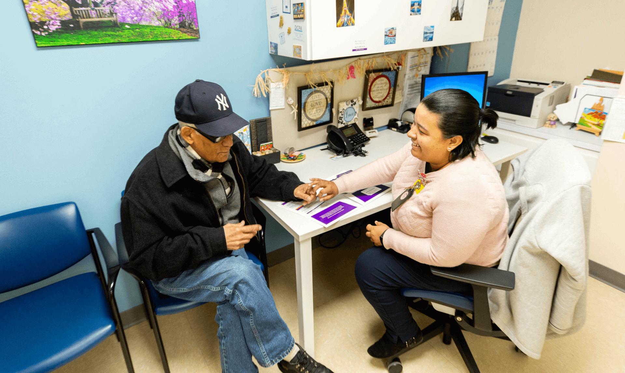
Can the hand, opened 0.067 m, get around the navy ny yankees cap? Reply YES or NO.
NO
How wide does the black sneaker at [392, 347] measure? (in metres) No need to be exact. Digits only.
0.1
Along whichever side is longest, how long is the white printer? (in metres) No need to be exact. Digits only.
0.5
